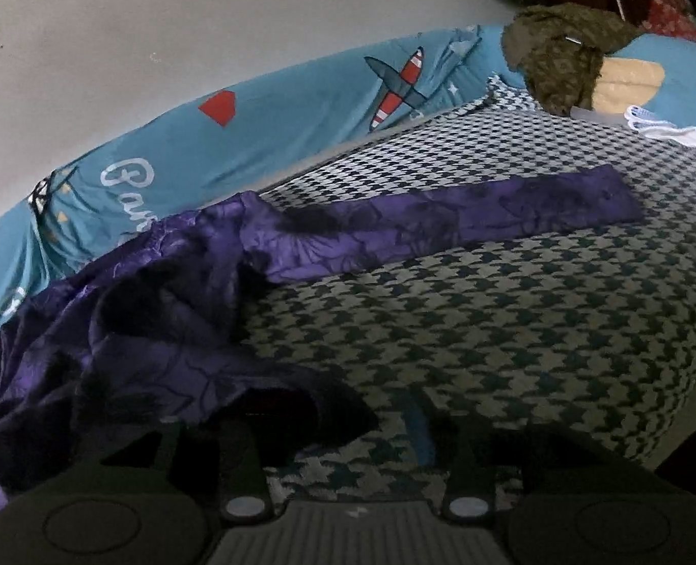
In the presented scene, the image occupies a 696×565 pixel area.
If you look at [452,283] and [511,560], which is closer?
[511,560]

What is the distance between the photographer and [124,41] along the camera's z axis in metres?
0.469

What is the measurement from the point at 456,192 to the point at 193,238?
11.36 inches

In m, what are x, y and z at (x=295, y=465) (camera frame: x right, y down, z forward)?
(-0.029, 0.098, 0.188)

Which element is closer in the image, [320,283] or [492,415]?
[492,415]

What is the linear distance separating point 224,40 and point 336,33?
212 millimetres

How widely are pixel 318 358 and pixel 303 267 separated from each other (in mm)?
98

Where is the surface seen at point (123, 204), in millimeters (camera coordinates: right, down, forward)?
(-337, -121, 494)

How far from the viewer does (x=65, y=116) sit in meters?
0.472

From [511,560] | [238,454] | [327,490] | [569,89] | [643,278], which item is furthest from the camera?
[569,89]

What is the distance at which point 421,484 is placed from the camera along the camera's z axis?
16.3 cm

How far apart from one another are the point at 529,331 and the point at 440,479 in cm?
11.0

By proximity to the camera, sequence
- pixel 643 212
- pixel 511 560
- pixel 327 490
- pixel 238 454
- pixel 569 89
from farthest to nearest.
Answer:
pixel 569 89
pixel 643 212
pixel 327 490
pixel 238 454
pixel 511 560

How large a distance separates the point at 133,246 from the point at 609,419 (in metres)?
0.529

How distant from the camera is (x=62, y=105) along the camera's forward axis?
0.461 meters

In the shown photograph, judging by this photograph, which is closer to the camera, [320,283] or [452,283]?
[452,283]

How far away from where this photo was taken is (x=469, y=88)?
2.144ft

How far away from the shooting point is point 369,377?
0.225 metres

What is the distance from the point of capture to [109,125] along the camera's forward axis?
20.43 inches

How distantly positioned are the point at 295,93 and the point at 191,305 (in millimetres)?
413

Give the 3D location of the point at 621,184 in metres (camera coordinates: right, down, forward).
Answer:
(0.261, -0.099, 0.288)

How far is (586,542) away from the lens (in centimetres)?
4.0

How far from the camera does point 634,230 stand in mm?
258
